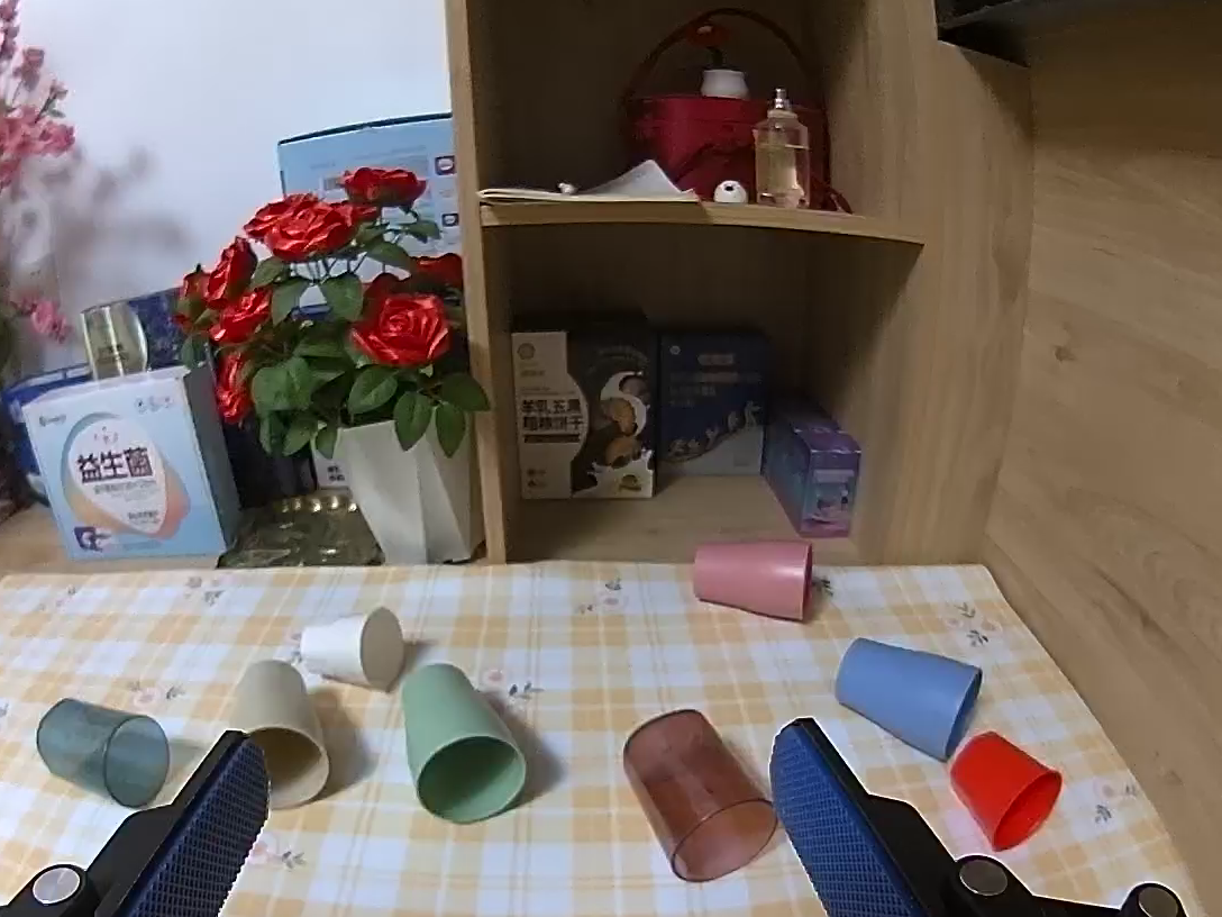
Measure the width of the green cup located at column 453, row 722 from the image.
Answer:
2.5 inches.
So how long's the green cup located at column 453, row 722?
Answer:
4.6 inches.
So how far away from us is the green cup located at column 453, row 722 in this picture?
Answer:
16.7 inches.
